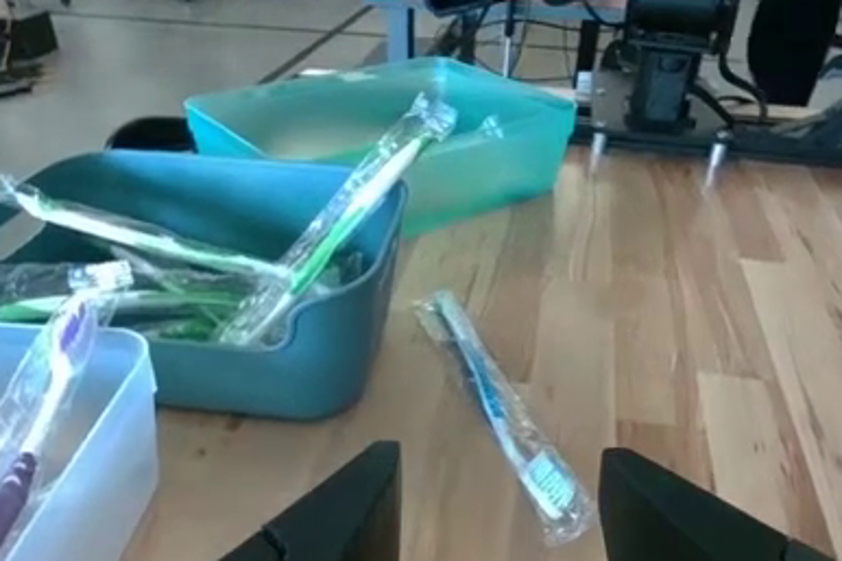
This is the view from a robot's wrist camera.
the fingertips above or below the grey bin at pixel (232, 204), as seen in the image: below
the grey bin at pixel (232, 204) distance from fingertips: 35.2cm
